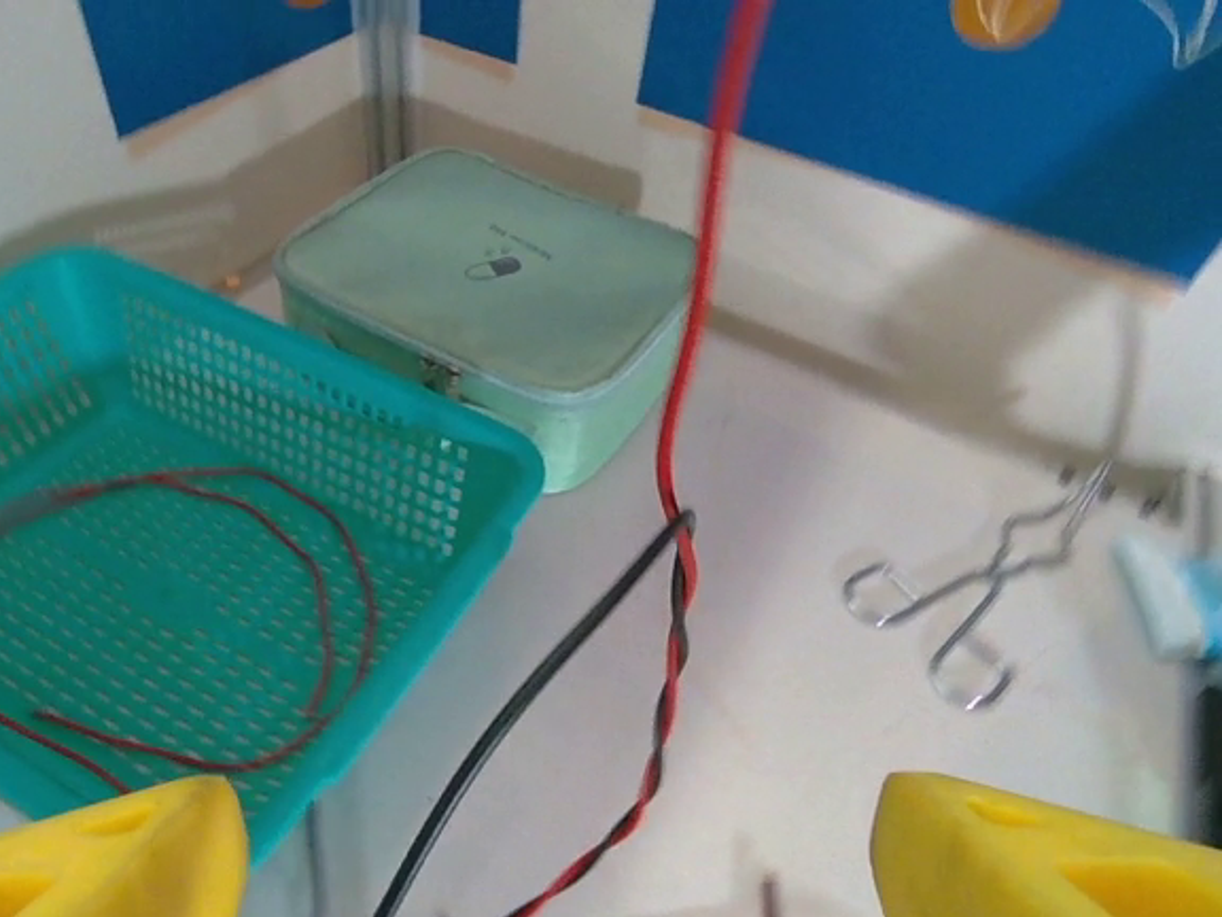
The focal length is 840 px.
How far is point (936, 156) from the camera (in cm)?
58.2
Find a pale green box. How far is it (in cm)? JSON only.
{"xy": [508, 291], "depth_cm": 55.2}
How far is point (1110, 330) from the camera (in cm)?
59.6
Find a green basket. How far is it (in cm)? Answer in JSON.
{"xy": [145, 614], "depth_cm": 46.0}
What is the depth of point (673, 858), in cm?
40.2
